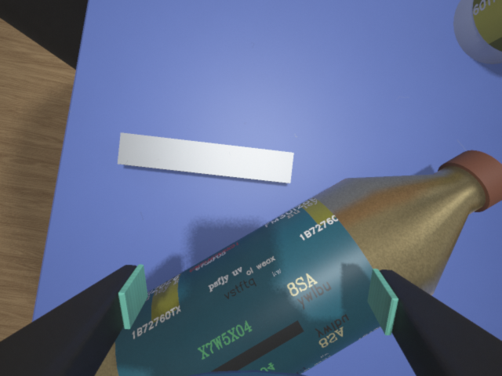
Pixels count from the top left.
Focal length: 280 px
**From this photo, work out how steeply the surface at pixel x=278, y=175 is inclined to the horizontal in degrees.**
0

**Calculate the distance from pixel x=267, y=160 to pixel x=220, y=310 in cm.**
8.6

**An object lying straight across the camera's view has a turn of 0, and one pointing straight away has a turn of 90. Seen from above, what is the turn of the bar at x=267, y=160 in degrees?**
6

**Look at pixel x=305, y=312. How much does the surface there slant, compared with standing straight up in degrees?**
86

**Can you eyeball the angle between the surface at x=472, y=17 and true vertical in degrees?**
1

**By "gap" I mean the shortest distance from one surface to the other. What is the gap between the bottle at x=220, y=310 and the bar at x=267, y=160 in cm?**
1.6

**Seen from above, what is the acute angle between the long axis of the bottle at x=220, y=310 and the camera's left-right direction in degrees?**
30

